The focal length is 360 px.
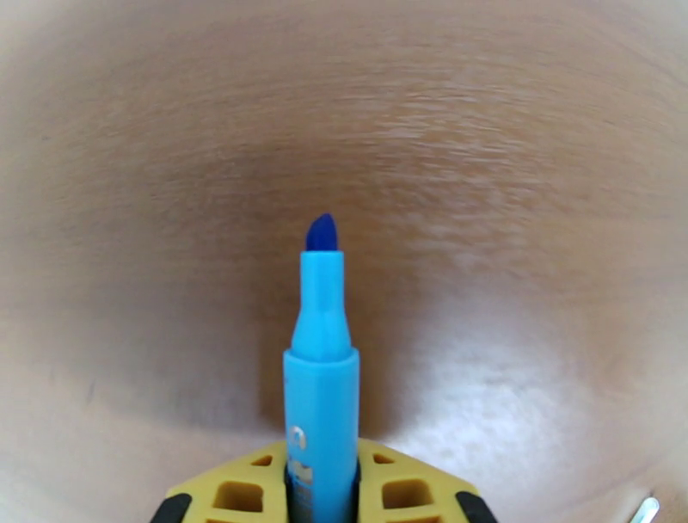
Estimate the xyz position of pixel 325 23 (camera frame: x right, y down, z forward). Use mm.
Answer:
(0, -76, 90)

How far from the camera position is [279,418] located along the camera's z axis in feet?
0.35

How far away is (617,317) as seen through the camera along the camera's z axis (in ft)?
0.32

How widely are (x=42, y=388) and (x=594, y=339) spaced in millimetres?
221

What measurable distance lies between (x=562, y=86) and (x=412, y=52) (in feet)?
0.18

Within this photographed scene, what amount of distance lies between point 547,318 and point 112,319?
0.14 meters

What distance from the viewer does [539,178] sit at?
93 millimetres

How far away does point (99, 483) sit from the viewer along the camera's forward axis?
0.386 feet

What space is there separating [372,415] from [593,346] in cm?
8.3

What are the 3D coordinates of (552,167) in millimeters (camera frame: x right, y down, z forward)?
(71, -33, 92)

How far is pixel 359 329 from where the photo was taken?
10.2 cm

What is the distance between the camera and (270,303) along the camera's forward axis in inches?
4.01

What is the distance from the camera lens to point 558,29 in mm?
84

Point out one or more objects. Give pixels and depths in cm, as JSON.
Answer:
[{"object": "blue pen", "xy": [321, 378], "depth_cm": 6.4}]

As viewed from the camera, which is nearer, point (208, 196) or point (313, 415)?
point (313, 415)

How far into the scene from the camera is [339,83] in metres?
0.09

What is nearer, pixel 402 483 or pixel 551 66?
pixel 402 483

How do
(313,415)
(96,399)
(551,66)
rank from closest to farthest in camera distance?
(313,415) → (551,66) → (96,399)
